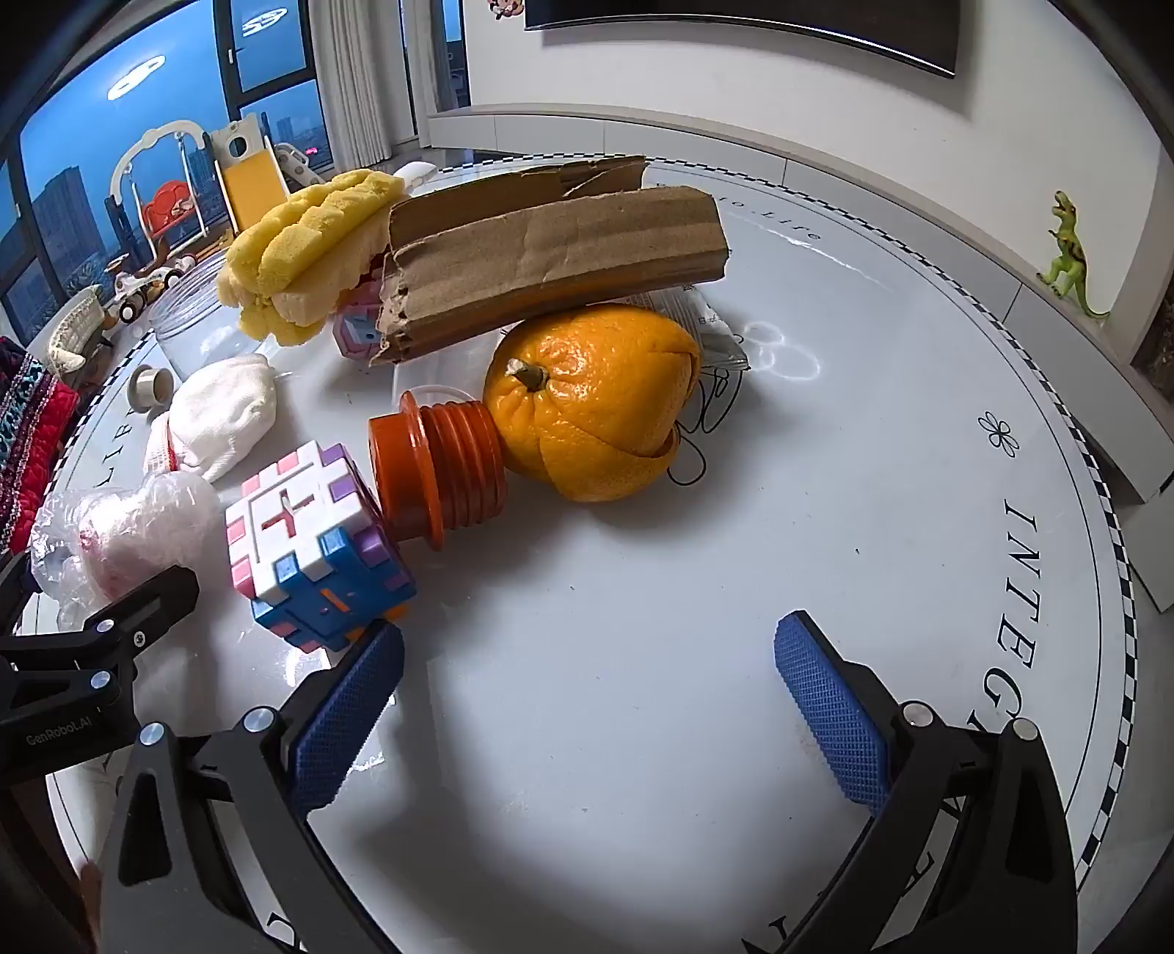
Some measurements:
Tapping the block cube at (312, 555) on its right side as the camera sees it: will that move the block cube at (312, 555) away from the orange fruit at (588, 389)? yes
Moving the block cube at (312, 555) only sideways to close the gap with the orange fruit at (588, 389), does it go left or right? right
